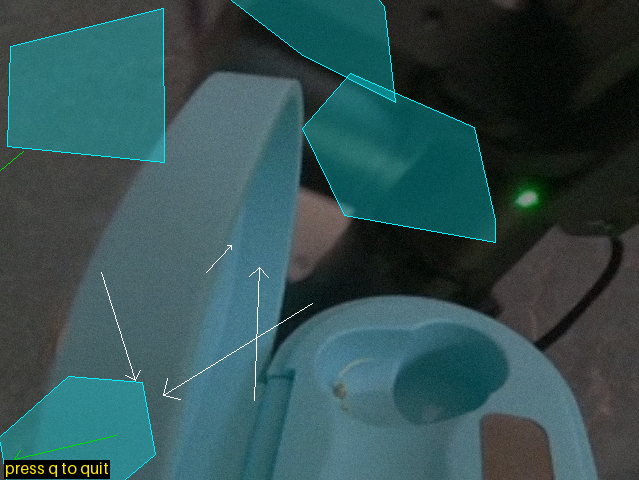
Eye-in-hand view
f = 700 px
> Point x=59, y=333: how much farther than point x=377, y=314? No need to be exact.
0.31 metres
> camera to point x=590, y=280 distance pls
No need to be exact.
0.54 metres
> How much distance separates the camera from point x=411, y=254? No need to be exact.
0.23 metres
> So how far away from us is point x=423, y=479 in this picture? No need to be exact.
0.07 metres
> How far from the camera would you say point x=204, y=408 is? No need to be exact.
0.08 metres
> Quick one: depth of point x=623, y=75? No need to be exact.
0.16 metres
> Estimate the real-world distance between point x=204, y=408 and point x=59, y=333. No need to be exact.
0.35 metres
